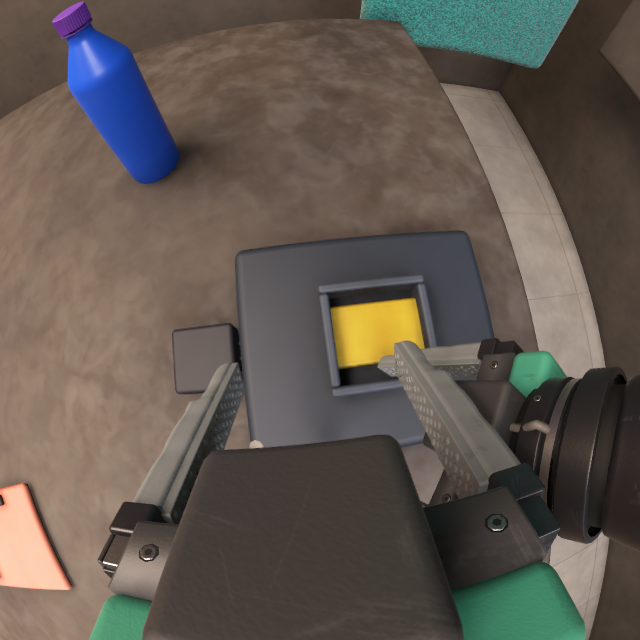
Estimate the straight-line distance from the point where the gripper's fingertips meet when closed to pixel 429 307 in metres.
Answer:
0.140

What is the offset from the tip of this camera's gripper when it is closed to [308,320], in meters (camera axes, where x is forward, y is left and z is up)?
(0.116, 0.009, 0.024)

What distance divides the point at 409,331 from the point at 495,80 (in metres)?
2.020

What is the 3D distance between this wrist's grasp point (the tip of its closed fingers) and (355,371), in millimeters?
113

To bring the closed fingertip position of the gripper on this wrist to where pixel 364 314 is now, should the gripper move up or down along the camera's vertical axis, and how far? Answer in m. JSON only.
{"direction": "up", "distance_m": 0.029}

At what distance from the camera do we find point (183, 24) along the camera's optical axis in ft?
3.048

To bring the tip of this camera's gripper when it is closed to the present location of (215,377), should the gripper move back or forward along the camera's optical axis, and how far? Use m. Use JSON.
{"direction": "back", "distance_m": 0.018}

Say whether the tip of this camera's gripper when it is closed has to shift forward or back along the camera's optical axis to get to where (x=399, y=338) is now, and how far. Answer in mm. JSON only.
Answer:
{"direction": "forward", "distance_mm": 103}

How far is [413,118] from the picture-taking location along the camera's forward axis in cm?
38.0

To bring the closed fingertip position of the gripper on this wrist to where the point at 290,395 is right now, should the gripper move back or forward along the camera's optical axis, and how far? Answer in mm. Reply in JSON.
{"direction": "forward", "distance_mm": 101}

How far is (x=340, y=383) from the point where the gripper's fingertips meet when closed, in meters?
0.091

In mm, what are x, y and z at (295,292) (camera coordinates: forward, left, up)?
(288, 22, 24)

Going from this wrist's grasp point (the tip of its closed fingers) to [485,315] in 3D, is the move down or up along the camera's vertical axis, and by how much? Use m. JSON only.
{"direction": "up", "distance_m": 0.029}

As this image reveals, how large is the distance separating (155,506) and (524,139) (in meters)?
2.014

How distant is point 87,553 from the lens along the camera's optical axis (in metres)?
0.248

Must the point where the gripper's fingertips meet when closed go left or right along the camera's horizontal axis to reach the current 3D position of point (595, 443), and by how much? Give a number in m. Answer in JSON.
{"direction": "right", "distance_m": 0.085}

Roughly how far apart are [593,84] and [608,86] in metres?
0.089

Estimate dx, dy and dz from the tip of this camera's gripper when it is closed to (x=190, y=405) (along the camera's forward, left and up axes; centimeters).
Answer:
(-4.2, 5.2, -1.1)

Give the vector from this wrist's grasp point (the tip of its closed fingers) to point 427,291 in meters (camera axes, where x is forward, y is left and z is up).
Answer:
(0.124, -0.100, 0.051)

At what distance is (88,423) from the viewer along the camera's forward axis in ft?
0.935
